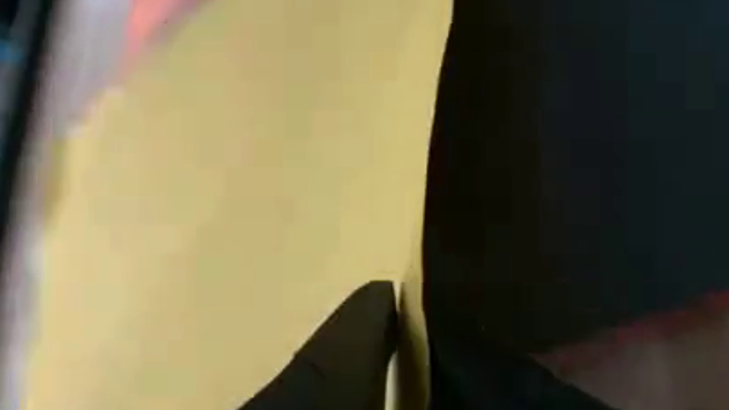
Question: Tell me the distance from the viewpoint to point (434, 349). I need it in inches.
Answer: 3.1in

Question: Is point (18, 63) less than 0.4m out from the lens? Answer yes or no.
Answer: No

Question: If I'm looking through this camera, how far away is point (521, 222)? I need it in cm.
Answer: 12.1cm

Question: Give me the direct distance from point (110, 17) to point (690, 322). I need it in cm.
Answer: 37.0cm

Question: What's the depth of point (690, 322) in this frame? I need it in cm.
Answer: 9.5cm

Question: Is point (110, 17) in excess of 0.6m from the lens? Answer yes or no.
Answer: No

